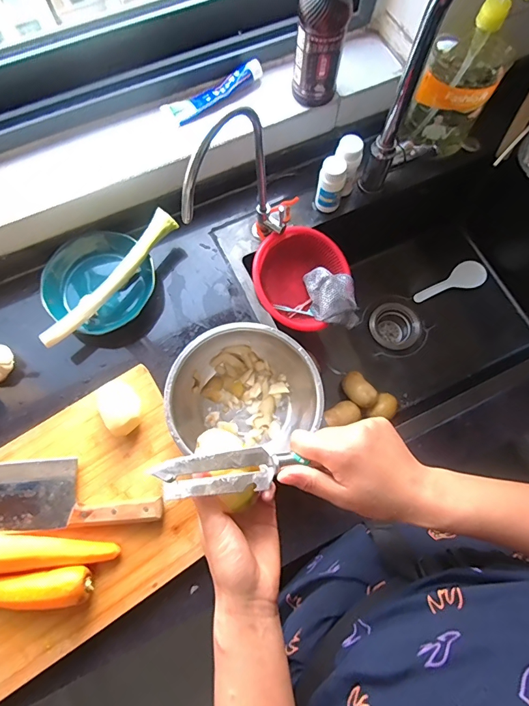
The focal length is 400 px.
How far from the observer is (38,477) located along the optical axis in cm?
53.8

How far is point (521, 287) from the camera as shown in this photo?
0.887 metres

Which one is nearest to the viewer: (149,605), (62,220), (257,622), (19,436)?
(257,622)

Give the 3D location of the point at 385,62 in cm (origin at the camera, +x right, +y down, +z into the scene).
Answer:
(20.6, -49.3, 69.0)

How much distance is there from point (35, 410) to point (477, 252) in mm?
915

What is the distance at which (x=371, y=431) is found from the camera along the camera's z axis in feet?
1.159

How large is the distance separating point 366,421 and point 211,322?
1.143ft

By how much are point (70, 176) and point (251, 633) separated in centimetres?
64.8

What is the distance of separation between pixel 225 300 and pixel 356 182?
31.4cm

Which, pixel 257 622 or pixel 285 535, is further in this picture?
pixel 285 535

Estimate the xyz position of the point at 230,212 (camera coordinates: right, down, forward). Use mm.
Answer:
(-58, -245, 705)

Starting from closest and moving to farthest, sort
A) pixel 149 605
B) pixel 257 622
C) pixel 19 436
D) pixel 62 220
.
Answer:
pixel 257 622 < pixel 149 605 < pixel 19 436 < pixel 62 220

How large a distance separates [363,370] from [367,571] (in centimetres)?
98.5

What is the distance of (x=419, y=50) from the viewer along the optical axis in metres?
0.489

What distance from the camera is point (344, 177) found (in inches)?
25.35

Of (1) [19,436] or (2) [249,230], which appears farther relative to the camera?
(2) [249,230]

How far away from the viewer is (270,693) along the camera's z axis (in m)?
0.299

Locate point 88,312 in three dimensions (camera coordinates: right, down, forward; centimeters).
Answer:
(-26.0, -6.0, 59.8)

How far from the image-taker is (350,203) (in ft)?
2.342

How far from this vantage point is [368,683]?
298mm

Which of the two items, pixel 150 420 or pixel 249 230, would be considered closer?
pixel 150 420

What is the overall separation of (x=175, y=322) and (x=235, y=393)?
15.0 centimetres

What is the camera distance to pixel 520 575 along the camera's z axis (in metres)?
0.308
